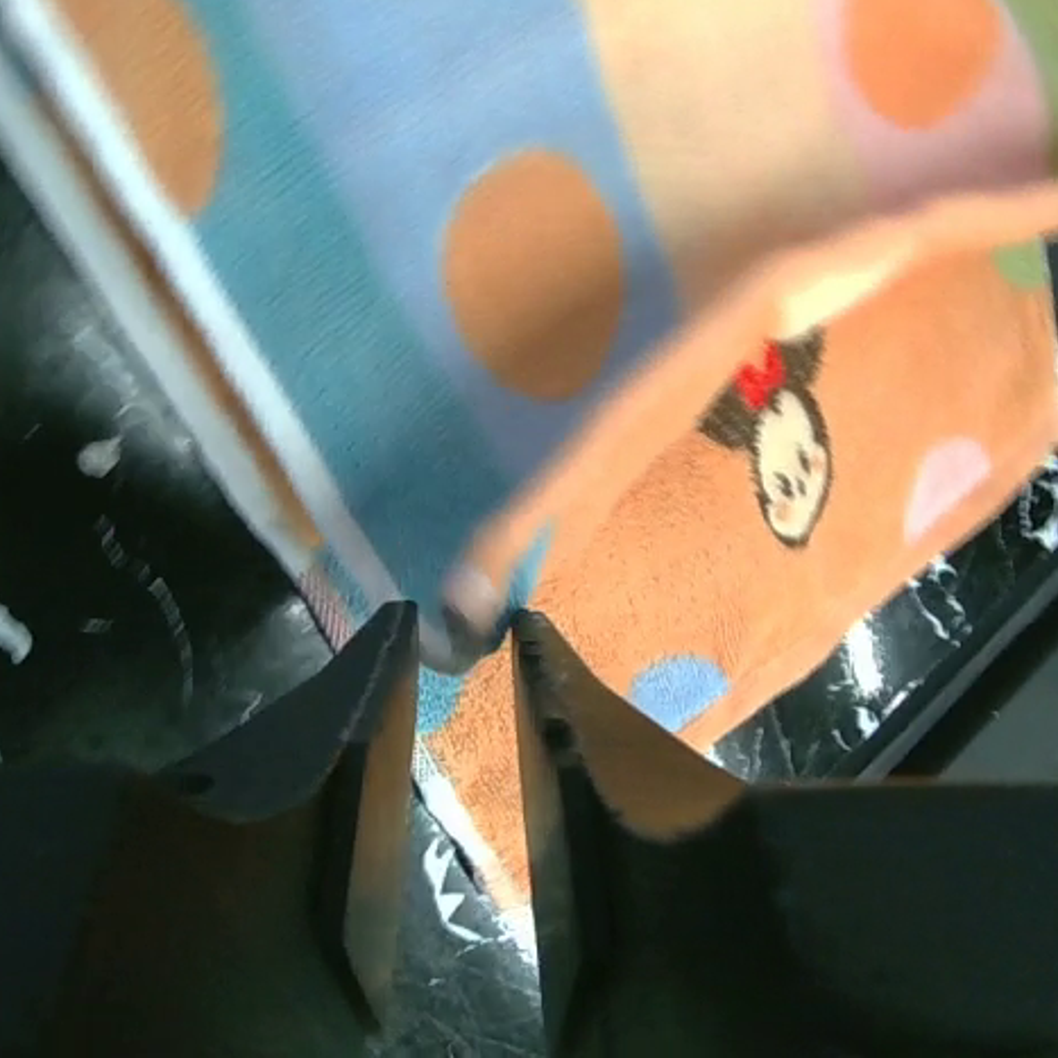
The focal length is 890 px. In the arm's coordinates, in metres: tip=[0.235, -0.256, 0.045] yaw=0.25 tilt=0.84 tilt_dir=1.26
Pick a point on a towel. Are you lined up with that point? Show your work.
Towel: pixel (601, 297)
Where the gripper would land if lowered vertically: (407, 605)
Offset right in the image ≈ 0.044 m
Offset up in the image ≈ 0.059 m
Image right, in the arm's axes = (cos(yaw), sin(yaw)) = (cos(0.25), sin(0.25)) = (0.969, 0.247)
Image up, in the arm's axes = (-sin(yaw), cos(yaw)) = (-0.247, 0.969)
Move = offset right × image right + offset up × image up = 0.044 × (0.969, 0.247) + 0.059 × (-0.247, 0.969) = (0.028, 0.068) m
Goal = tip + move = (0.235, -0.256) + (0.028, 0.068) = (0.263, -0.188) m
Distance to move = √(0.028² + 0.068²) = 0.074 m
Lined up (within 0.02 m)? 0.074 ≥ 0.02, so no
